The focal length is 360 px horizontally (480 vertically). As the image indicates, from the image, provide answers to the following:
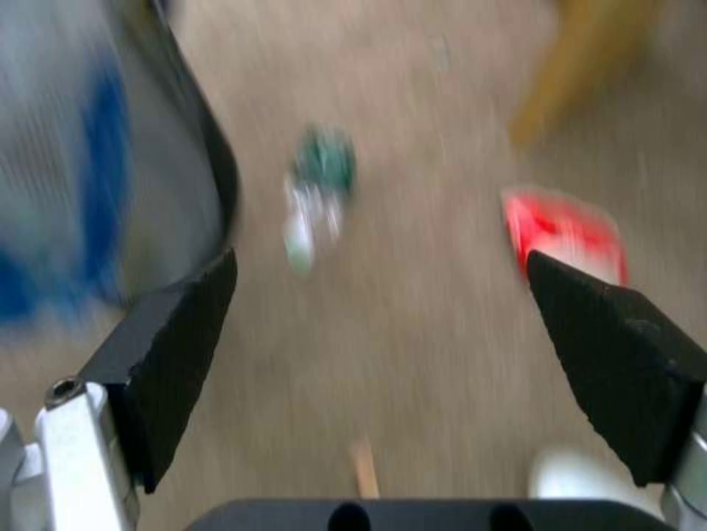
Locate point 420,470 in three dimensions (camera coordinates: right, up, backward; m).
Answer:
(0.068, -0.159, -0.365)

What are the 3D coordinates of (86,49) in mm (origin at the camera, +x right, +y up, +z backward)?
(-138, 84, -182)

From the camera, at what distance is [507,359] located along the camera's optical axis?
415mm

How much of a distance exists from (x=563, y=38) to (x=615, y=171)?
7.61 inches

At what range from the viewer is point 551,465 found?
356 mm

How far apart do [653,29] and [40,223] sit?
3.151ft

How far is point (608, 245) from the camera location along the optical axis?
414 millimetres

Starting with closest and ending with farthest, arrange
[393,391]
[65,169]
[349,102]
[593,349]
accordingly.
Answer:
1. [593,349]
2. [65,169]
3. [393,391]
4. [349,102]

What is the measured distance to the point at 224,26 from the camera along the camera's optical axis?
1.996 ft

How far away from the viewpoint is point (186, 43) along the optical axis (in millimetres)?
591

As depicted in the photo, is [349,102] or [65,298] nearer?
[65,298]

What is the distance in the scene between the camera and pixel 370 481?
0.35 meters

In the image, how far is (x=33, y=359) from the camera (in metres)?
0.38

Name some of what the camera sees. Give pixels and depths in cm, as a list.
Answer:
- red wrapper [563, 224]: 43.6 cm
- green can [323, 159]: 47.4 cm

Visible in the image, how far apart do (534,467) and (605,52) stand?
0.54 meters

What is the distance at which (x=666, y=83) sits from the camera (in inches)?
24.58

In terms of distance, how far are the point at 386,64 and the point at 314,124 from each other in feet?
0.52

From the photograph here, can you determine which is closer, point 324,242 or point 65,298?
point 65,298
